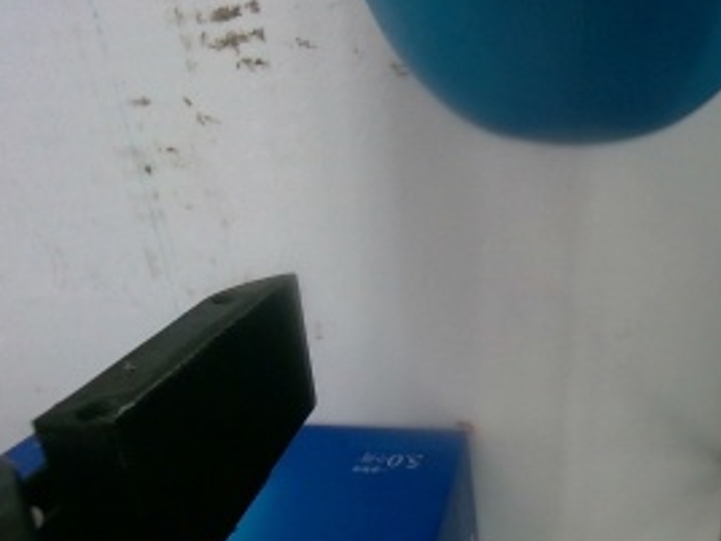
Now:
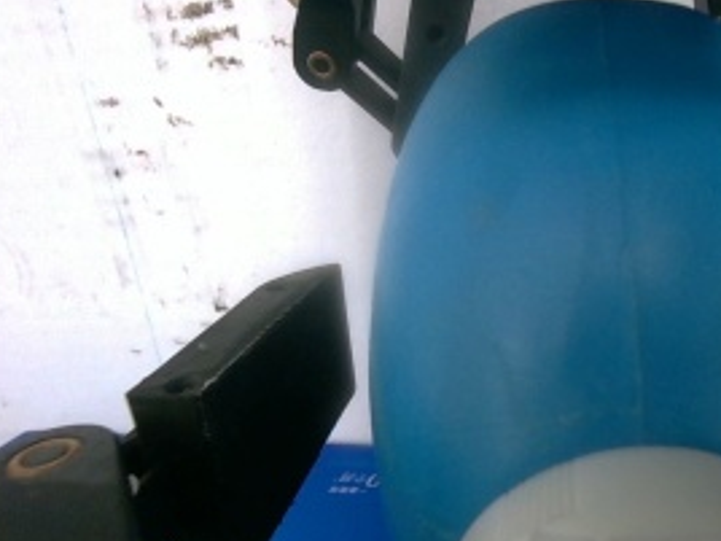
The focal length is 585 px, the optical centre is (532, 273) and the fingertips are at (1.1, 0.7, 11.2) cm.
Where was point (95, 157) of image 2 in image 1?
[127, 154]
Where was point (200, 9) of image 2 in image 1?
[228, 13]
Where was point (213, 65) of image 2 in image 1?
[241, 66]
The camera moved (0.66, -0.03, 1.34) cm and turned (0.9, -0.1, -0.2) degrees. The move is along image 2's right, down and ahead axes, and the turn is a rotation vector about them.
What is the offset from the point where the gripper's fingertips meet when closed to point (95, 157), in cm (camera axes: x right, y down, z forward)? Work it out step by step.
Same point in image 1: (127, 154)
Lens distortion: small
Corrected for the turn = (127, 154) rotated by (-0.9, 0.1, 0.2) degrees = (130, 162)
Disparity in x = 130 - 95 = 35 px
Pixels from centre = 130 - 532 = -402 px
Depth = (focal length · move right - pixels from centre · move ahead) / disparity = (585 · 0.66 - (-402) · 1.34) / 35 = (386.1 - (-538.68)) / 35 = 924.78 / 35 = 26.4 cm
Right of the camera ≈ -20.0 cm
Down from the camera ≈ -5.3 cm
From the fingertips = (right, down, depth) - fingertips = (-20.0, -5.3, 26.4) - (1.1, 0.7, 11.2) = (-21.1, -6.0, 15.2) cm
If I closed now, would that point be between the fingertips? no
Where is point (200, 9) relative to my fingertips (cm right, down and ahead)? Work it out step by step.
Same point in image 1: (228, 13)
Lens distortion: small
Corrected for the turn = (228, 13) rotated by (-0.9, 0.1, 0.2) degrees = (232, 23)
Disparity in x = 232 - 200 = 32 px
Pixels from centre = 232 - 532 = -300 px
Depth = (focal length · move right - pixels from centre · move ahead) / disparity = (585 · 0.66 - (-300) · 1.34) / 32 = (386.1 - (-402)) / 32 = 788.1 / 32 = 24.6 cm
Right of the camera ≈ -14.2 cm
Down from the camera ≈ -11.3 cm
From the fingertips = (right, down, depth) - fingertips = (-14.2, -11.3, 24.6) - (1.1, 0.7, 11.2) = (-15.3, -12.0, 13.4) cm
If I closed now, would that point be between the fingertips? no
